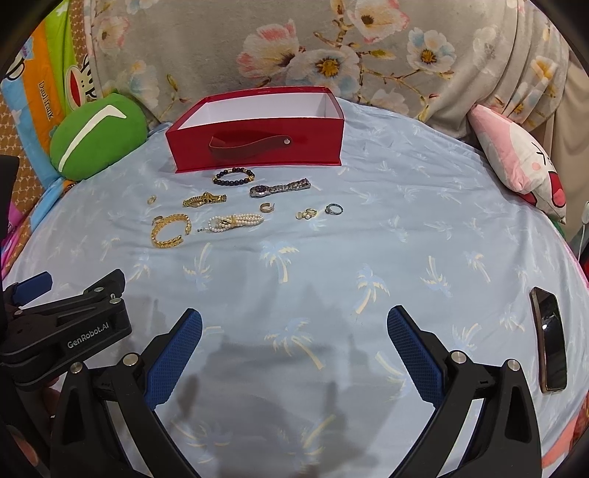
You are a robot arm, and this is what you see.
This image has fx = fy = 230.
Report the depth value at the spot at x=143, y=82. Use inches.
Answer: ~17.9 in
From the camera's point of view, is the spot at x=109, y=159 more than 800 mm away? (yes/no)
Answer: no
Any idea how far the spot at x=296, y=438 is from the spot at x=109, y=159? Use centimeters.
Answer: ~76.5 cm
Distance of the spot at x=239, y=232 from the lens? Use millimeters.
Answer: ~272 mm
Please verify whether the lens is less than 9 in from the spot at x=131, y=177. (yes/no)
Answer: no
